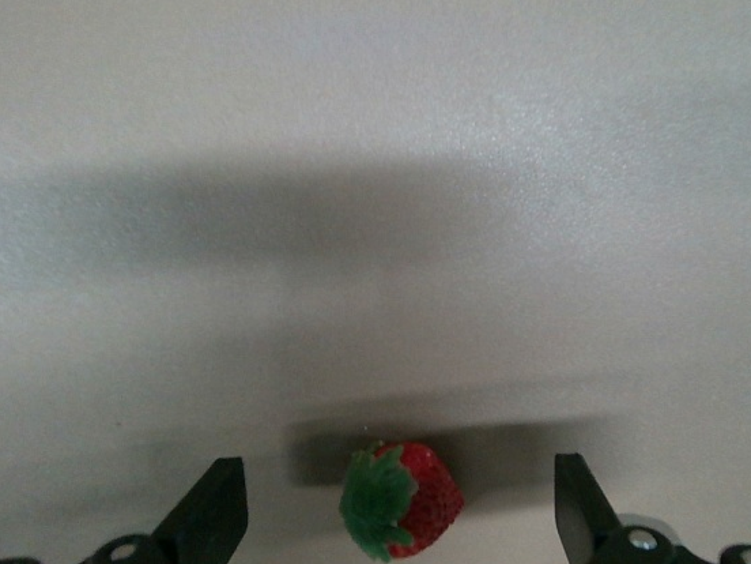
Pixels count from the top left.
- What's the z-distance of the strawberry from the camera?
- 141 mm
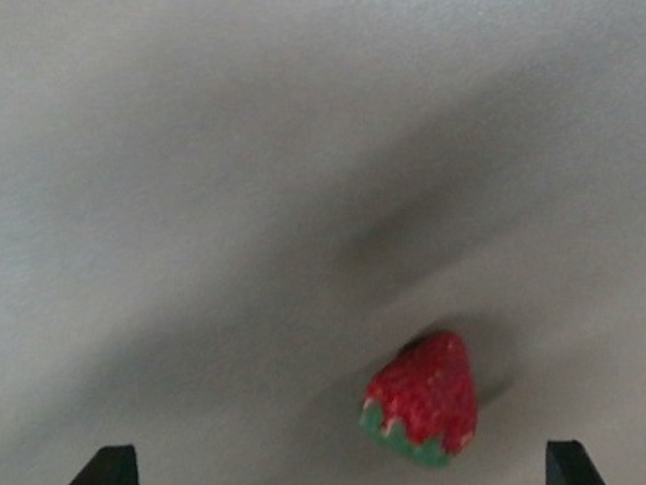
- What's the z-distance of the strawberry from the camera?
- 181 mm
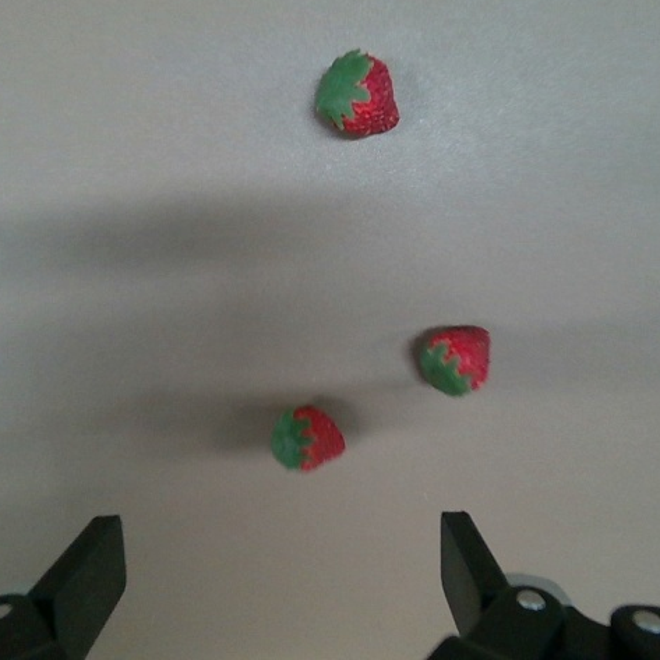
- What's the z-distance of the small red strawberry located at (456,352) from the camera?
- 243 mm
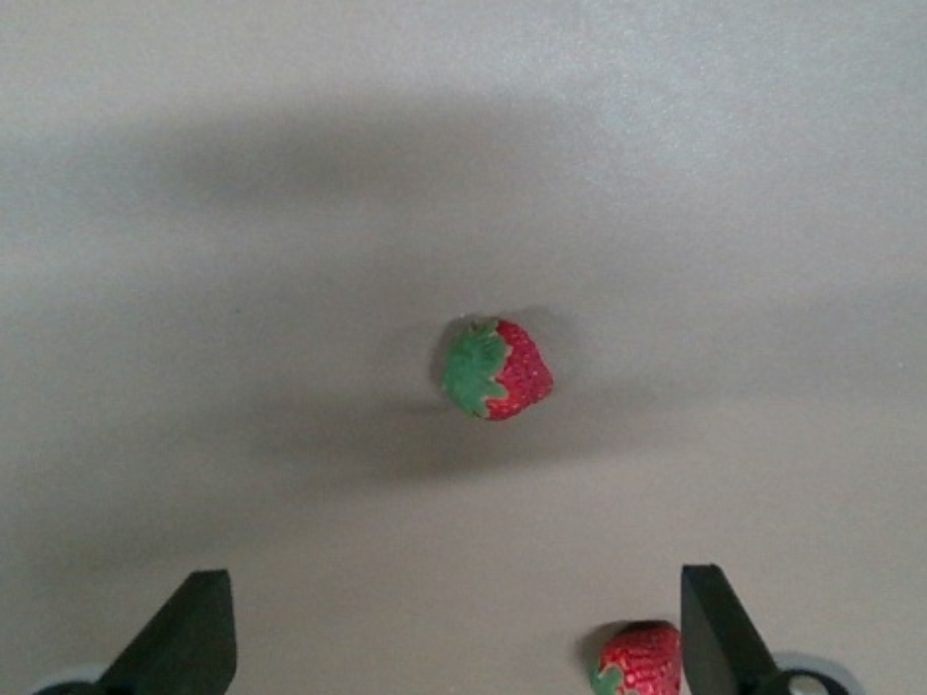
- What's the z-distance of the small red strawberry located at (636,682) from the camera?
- 260 mm
